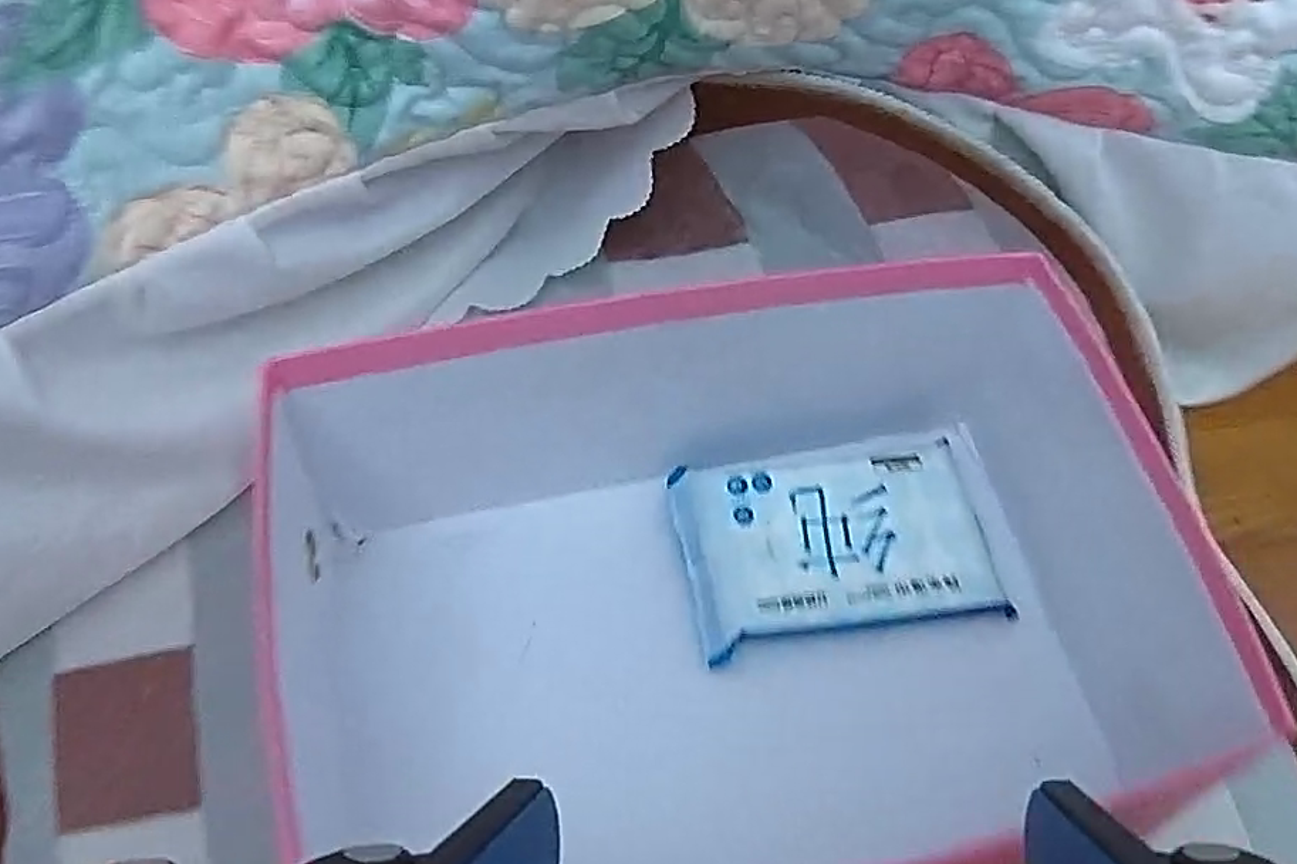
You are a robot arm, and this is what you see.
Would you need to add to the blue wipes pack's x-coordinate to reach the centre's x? No.
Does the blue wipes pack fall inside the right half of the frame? Yes.
